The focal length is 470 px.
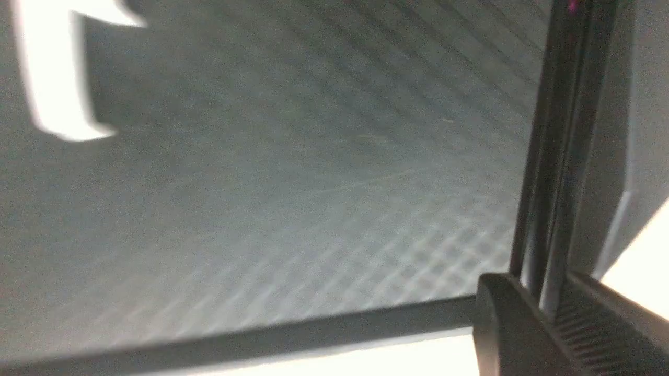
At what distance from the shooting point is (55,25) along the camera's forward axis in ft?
0.524

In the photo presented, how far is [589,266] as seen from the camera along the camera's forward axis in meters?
0.117

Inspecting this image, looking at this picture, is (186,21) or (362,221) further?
(362,221)

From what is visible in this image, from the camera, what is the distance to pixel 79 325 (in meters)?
0.209

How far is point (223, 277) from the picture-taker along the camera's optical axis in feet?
0.684

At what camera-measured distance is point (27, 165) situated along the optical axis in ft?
0.587

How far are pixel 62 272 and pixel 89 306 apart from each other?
0.062ft

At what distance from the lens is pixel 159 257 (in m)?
0.201

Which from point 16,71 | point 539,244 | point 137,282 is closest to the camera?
point 539,244

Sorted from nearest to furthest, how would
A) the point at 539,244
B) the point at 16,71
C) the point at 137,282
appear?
1. the point at 539,244
2. the point at 16,71
3. the point at 137,282

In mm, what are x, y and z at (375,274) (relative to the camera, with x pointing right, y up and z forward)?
(14, -36, 217)

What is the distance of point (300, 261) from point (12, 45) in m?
0.132

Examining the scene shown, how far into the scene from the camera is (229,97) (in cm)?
17.7

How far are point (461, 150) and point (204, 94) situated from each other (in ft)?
0.343

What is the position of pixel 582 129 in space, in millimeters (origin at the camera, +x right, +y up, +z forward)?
(51, 14, 102)

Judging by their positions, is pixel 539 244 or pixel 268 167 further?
pixel 268 167

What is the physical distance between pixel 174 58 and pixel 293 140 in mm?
52

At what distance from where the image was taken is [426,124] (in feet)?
0.629

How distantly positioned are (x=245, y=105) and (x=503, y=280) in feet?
0.383

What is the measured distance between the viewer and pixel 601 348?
0.089 meters

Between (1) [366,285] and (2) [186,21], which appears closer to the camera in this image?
(2) [186,21]

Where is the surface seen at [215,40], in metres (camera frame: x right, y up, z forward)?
(-0.046, 0.055, 0.169)

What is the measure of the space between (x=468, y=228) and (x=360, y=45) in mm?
94
